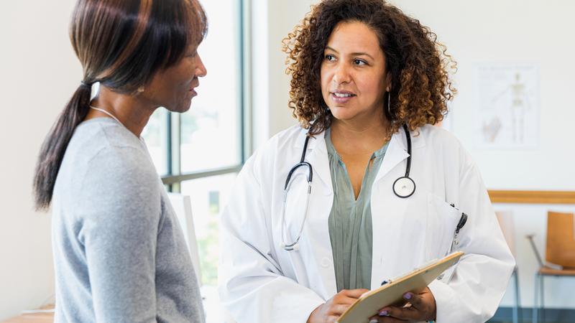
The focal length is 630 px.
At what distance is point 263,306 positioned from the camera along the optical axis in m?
1.52

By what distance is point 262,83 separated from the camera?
14.5 ft

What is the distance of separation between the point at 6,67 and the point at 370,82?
1.04 meters

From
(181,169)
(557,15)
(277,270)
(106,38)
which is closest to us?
(106,38)

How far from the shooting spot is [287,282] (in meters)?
1.53

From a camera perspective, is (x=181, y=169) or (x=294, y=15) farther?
(x=294, y=15)

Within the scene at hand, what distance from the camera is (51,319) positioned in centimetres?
184

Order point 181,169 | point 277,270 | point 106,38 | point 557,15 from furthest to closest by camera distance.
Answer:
point 557,15, point 181,169, point 277,270, point 106,38

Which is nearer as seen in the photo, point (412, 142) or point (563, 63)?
point (412, 142)

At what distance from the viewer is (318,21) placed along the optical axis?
1658 millimetres

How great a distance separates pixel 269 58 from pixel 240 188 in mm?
2920

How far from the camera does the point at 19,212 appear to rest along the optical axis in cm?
187

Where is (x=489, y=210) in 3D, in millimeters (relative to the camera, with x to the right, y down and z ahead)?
(496, 121, 1551)

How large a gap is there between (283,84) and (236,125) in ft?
1.95

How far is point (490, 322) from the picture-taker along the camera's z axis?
4.46m

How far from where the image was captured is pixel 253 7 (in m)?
4.45

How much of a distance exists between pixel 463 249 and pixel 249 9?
3.21 m

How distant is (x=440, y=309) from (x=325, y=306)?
0.89ft

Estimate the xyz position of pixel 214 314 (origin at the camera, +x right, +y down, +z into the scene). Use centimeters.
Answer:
(-23, 49, 200)

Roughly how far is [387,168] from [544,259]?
3.28m

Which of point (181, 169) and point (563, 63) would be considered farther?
point (563, 63)

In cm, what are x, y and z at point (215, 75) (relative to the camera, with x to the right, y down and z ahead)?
(-44, -53, 390)

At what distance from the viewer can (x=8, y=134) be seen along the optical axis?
1.82m
